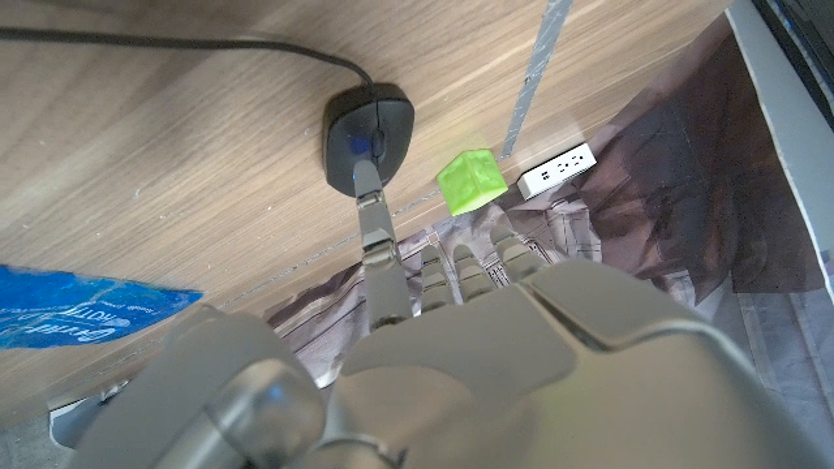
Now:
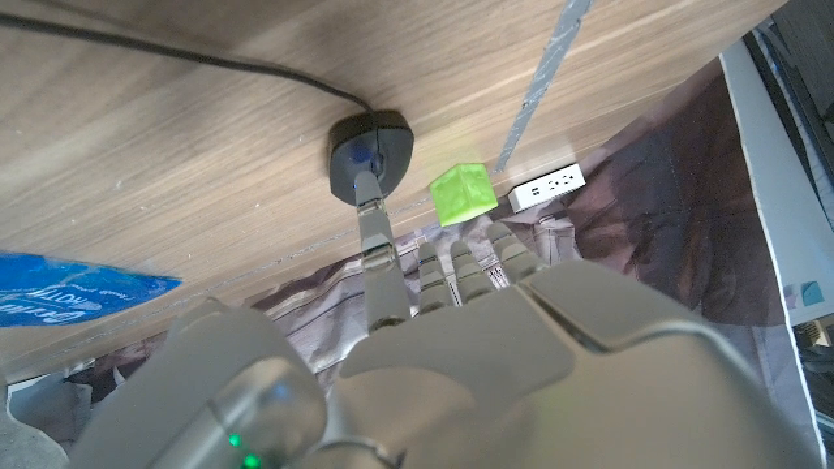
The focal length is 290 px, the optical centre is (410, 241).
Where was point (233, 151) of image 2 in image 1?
[243, 151]
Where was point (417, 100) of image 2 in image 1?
[417, 84]
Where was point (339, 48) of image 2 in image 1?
[337, 31]
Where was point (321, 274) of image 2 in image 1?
[337, 279]
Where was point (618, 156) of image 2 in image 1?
[628, 132]
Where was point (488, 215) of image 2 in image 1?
[498, 205]
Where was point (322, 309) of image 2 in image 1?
[340, 314]
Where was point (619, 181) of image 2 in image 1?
[632, 157]
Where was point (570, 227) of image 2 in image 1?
[584, 209]
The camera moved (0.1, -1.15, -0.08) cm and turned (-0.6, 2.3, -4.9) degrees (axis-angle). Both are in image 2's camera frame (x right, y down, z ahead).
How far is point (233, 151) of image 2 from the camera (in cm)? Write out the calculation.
In image 1: (243, 151)
Lens distortion: small
Without the rotation = (243, 151) rotated by (0.6, -2.3, 4.9) degrees = (235, 131)
Parallax in y = 131 - 151 = -20 px
Pixels from centre = 131 - 241 = -110 px
Depth = (focal length * move down - pixels from centre * move ahead) / parallax = (290 * (-1.15) - (-110) * (-0.08)) / (-20) = (-333.5 - 8.8) / (-20) = -342.3 / (-20) = 17.1 cm
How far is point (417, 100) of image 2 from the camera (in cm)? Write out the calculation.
In image 1: (417, 84)
Lens distortion: small, but non-square pixels can throw off triangulation
Depth ~ 18.0 cm
